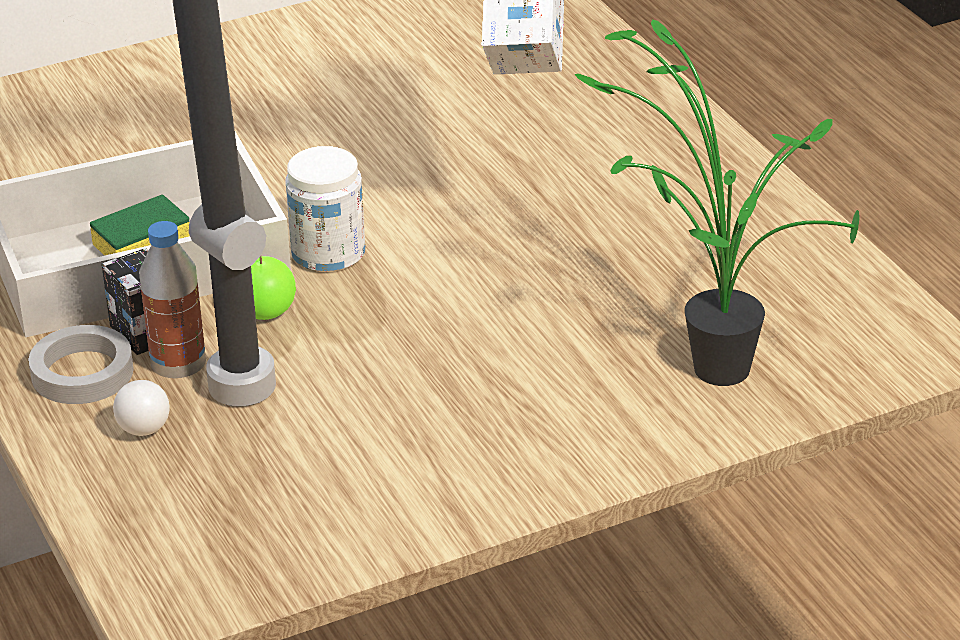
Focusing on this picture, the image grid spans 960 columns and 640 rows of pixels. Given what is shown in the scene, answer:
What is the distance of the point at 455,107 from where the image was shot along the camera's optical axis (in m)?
3.007

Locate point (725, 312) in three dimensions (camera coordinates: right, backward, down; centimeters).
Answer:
(25.2, -252.0, -0.8)

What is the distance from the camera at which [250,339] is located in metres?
2.503

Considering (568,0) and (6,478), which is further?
(6,478)

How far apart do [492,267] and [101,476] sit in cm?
52.8

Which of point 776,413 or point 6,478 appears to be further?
point 6,478

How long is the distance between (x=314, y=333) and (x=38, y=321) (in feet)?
0.973

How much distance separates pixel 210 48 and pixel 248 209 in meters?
0.538

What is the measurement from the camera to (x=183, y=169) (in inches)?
111.15

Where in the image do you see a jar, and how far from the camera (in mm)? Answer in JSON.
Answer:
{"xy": [325, 209], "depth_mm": 2670}

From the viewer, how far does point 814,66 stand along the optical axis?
460.8cm

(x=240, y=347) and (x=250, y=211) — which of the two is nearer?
(x=240, y=347)

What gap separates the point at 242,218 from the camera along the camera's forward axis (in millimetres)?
2418

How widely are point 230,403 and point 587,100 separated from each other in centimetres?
71.8

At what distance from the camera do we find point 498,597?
343.7cm

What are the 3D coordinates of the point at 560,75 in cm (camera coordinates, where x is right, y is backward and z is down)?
(10.1, -306.5, -30.6)

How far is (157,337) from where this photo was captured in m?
2.547

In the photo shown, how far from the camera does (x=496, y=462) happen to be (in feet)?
8.037
